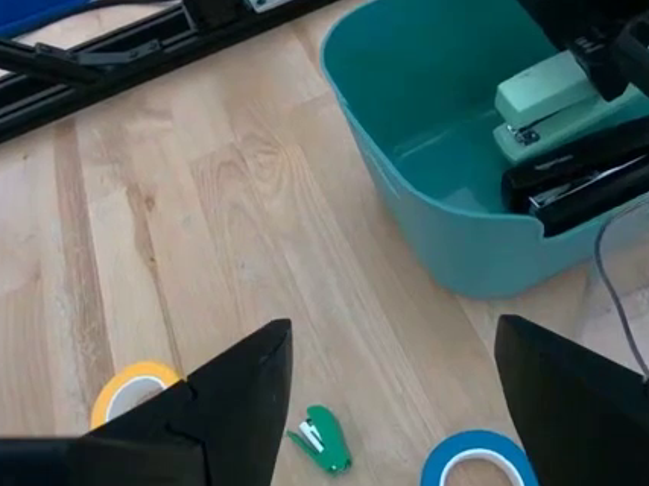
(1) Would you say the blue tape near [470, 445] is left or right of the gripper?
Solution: Right
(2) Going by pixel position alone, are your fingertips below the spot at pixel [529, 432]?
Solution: No
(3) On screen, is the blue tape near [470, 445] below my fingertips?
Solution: Yes
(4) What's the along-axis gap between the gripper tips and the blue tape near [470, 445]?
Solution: 11 cm
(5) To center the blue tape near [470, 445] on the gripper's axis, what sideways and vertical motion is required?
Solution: Right 6 cm and down 13 cm
